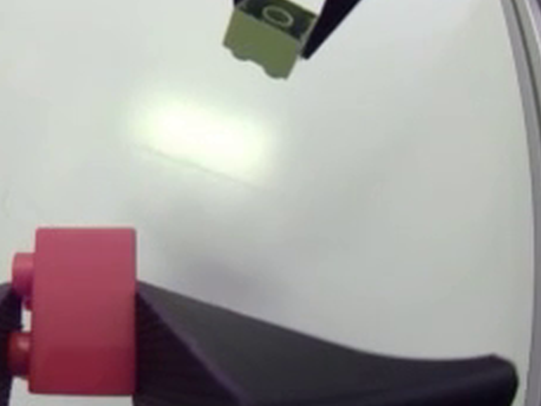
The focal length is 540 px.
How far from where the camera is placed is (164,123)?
30.6 cm

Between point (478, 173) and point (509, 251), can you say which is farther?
point (478, 173)

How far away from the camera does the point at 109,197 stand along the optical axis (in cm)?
27.1

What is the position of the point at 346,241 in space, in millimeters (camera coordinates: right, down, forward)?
(43, 21, 296)

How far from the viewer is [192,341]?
6.9cm

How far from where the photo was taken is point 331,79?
0.36 meters

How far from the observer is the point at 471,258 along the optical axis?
315 mm

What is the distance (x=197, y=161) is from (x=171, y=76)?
66 mm

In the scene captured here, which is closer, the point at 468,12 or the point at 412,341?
the point at 412,341

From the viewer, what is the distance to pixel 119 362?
0.09 meters

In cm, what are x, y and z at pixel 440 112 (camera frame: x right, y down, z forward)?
(12.7, -6.0, 37.5)

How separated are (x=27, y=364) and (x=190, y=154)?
0.22m

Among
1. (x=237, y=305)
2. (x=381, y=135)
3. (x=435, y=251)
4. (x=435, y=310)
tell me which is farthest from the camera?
(x=381, y=135)

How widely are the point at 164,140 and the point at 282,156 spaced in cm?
7.0

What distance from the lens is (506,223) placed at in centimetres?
33.8

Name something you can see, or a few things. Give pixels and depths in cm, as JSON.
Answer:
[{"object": "red brick", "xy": [76, 310], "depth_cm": 9.3}]

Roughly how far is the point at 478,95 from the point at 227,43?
0.26m

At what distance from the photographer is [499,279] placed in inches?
12.31
